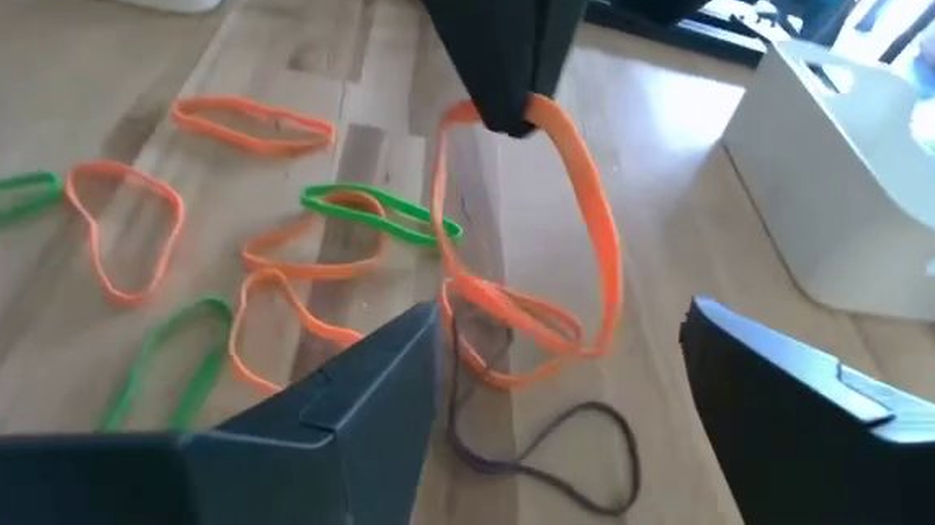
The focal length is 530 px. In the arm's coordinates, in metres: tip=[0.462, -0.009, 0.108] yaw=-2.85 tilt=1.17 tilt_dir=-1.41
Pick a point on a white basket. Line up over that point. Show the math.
White basket: at (894, 247)
Going straight down, the gripper lands at: (450, 503)
Offset right in the image ≈ 0.215 m
Offset up in the image ≈ 0.128 m
Image right, in the arm's axes = (cos(yaw), sin(yaw)) = (cos(-2.85), sin(-2.85)) = (-0.958, -0.287)
Image up, in the arm's axes = (-sin(yaw), cos(yaw)) = (0.287, -0.958)
Move = offset right · image right + offset up · image up = 0.215 · (-0.958, -0.287) + 0.128 · (0.287, -0.958) = (-0.169, -0.184) m
New position = tip + move = (0.462, -0.009) + (-0.169, -0.184) = (0.293, -0.193) m
Length of the move = √((-0.169)² + (-0.184)²) = 0.250 m
Lined up to begin with (within 0.02 m)? 0.250 ≥ 0.02, so no
